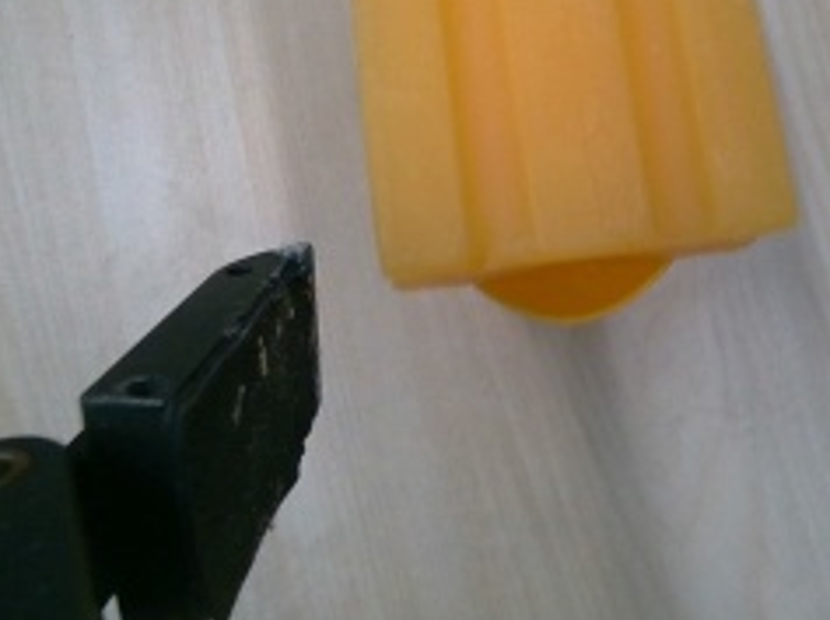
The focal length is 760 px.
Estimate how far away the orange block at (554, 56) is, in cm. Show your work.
True size ≈ 7.1 cm
Endpoints: (358, 79), (762, 32)
Size in the image = √((762 − 358)² + (79 − 32)²) = 407 px
Distance = focal length × true size / size in the image = 760 × 7.1 / 407 = 13.3 cm
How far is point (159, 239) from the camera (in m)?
0.21
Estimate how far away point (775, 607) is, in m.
0.20
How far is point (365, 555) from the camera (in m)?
0.20
